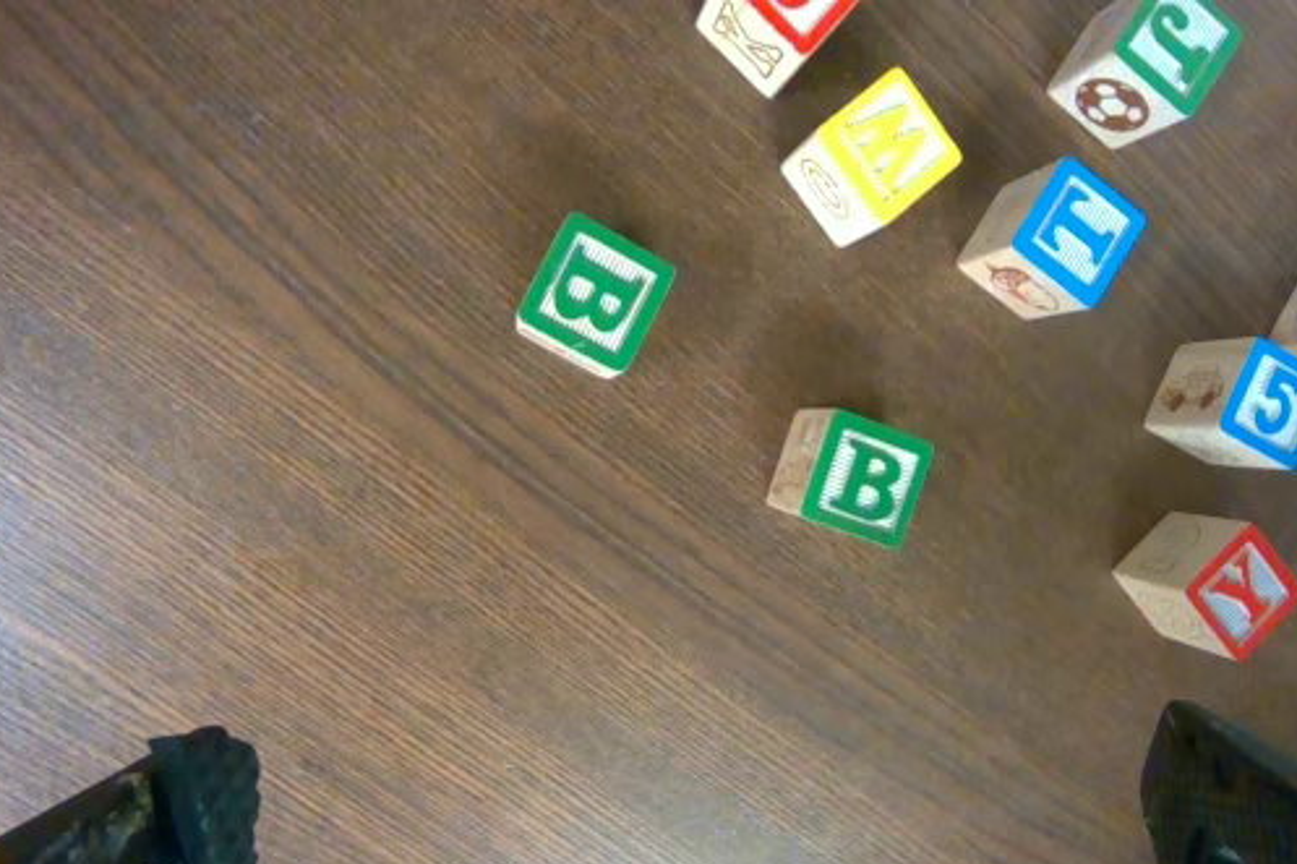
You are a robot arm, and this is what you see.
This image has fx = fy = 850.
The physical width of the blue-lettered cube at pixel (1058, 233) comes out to 4 centimetres.
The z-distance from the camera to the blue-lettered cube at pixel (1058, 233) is 23 centimetres.
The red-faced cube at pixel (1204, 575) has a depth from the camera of 24 centimetres.
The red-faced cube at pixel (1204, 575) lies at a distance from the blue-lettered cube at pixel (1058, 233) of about 11 centimetres.
